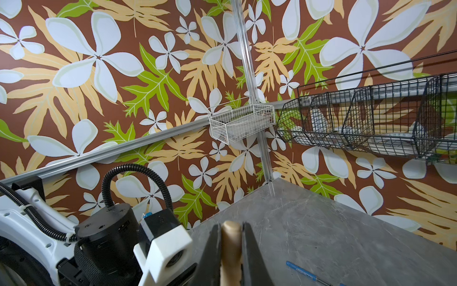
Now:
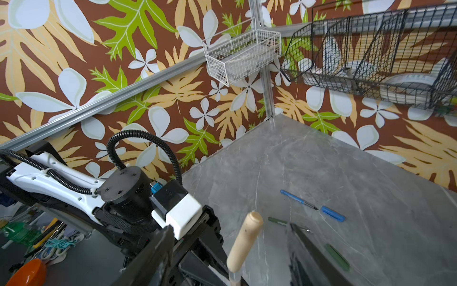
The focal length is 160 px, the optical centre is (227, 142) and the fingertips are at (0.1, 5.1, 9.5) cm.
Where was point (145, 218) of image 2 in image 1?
[117, 271]
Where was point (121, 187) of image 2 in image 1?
[104, 223]
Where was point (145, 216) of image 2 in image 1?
[119, 266]
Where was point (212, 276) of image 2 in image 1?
out of view
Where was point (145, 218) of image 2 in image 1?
[118, 271]
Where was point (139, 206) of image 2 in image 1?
[117, 249]
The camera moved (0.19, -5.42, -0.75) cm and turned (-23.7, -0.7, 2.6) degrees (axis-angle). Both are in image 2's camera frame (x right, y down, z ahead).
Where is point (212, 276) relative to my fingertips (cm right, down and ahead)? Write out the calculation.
Same point in image 1: out of view, so can't triangulate
Estimated depth ≈ 18.2 cm
Right of the camera ≈ -1.7 cm
Down from the camera ≈ 14.2 cm
From the fingertips = (right, down, depth) - fingertips = (-1.7, 14.2, 18.2) - (0.1, 5.1, 9.5) = (-1.8, 9.1, 8.7) cm
Between the fingers? no
